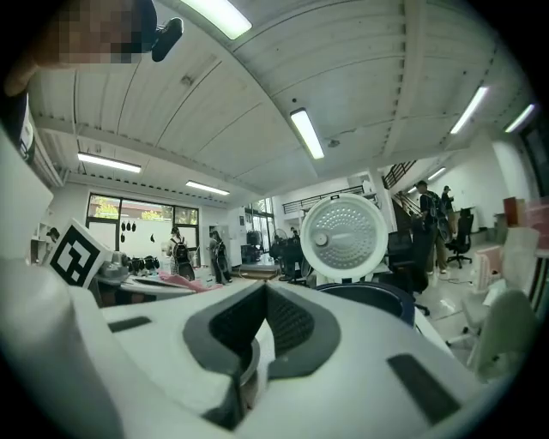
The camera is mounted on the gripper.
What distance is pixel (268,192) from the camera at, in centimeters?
435.9 centimeters.
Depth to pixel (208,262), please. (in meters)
It's 4.104 meters away.
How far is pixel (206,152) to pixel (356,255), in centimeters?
274.0 centimeters or so.
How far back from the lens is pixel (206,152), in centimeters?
Looks like 220.8 centimeters.
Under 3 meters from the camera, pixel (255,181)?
no
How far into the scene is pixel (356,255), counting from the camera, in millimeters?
I'd estimate 340 millimeters.
